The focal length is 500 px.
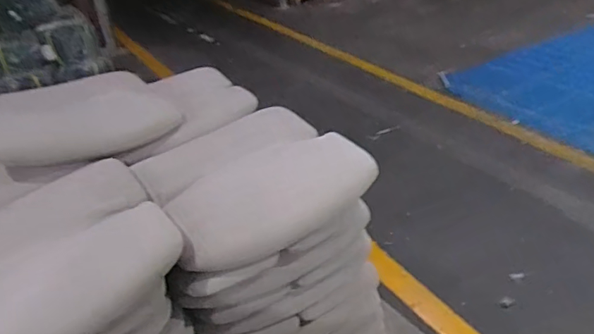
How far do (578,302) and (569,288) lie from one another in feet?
0.24

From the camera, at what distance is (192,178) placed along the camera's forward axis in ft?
3.49

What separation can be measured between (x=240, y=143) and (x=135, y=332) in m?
0.48

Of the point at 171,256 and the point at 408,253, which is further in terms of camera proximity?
the point at 408,253

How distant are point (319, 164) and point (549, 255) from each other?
4.674ft

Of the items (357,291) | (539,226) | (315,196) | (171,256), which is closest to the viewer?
(171,256)

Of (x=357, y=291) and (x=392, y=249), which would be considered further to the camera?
(x=392, y=249)

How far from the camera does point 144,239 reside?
866 millimetres

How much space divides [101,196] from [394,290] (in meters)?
1.32

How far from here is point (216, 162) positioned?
1.10m

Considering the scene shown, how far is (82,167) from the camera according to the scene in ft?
3.52

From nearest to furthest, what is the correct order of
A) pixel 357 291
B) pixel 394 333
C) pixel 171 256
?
pixel 171 256
pixel 357 291
pixel 394 333

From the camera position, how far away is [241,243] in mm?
927

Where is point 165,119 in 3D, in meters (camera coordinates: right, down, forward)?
(-0.315, -0.114, 1.209)

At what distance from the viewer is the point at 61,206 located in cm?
98.3

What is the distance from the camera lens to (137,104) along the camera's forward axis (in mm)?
1256

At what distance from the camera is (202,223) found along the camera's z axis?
962mm

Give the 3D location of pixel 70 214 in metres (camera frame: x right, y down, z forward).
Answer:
(-0.433, 0.091, 0.966)

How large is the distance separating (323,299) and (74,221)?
53.3 centimetres

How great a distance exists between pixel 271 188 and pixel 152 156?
12.18 inches

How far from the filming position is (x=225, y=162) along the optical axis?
1.09 metres

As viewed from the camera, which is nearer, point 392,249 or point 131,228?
point 131,228

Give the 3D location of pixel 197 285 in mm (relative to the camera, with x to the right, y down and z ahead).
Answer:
(-179, 213, 906)
